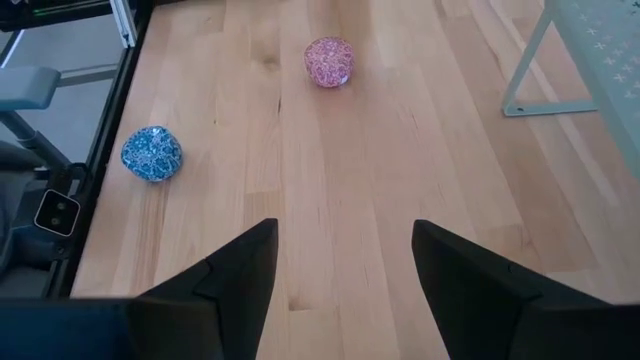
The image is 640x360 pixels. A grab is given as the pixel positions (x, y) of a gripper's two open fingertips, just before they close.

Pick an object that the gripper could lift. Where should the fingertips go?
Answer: [[299, 73], [361, 64]]

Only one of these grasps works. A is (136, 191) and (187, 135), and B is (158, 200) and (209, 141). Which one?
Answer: A

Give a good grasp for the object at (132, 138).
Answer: [[131, 183], [186, 137]]

